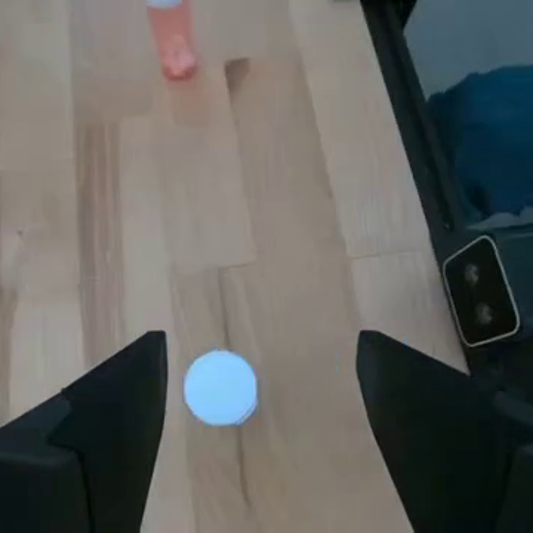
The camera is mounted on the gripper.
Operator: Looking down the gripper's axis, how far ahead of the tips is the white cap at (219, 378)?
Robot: 1.9 in
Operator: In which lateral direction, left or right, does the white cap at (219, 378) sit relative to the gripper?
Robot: left
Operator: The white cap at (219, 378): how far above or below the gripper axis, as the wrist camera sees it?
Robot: down: 1.4 in
